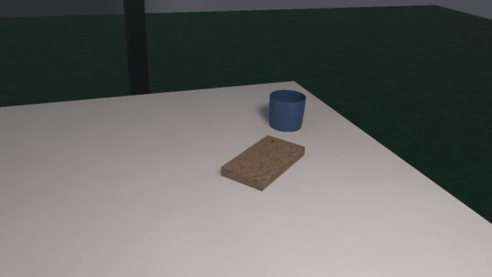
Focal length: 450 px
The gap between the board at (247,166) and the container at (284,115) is 4.7 centimeters.
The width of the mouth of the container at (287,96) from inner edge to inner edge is 5.4 centimeters.
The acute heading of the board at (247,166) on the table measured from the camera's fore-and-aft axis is 32 deg.
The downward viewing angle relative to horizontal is 26 deg.
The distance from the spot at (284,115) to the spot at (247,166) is 14.6 centimeters.
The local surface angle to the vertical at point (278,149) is 90 deg.
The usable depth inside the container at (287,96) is 4.6 centimeters.
